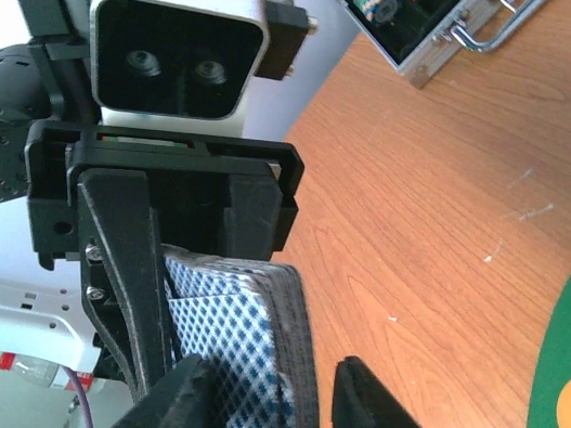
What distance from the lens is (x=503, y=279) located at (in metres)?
0.27

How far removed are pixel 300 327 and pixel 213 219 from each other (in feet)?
0.28

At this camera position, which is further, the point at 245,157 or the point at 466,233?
the point at 466,233

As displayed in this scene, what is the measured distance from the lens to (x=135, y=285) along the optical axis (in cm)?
11.5

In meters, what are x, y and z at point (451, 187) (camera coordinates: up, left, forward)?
(0.020, -0.128, 0.333)

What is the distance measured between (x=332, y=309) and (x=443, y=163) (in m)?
0.16

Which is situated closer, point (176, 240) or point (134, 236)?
point (134, 236)

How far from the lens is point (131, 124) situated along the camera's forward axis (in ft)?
0.51

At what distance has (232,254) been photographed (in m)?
0.13

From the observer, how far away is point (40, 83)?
21.6cm

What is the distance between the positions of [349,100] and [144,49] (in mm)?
422

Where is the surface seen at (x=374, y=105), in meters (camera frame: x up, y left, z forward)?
(0.116, -0.095, 0.461)

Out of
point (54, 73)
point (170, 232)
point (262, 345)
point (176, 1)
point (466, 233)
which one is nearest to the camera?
point (262, 345)

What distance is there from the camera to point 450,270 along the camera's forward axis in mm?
303

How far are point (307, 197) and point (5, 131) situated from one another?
33.3 cm

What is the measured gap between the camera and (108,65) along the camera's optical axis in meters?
0.11

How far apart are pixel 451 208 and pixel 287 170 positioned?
19.6 centimetres

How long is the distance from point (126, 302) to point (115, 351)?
0.115 feet

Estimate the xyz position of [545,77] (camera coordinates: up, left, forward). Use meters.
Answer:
(0.097, -0.186, 0.309)

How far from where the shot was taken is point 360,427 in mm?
63

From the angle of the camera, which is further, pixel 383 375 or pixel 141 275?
pixel 383 375

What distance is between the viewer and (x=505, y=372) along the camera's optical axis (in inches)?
9.67

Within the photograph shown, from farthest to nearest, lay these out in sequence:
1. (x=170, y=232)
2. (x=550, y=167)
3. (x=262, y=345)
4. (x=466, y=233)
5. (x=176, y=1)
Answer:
(x=466, y=233), (x=550, y=167), (x=170, y=232), (x=176, y=1), (x=262, y=345)
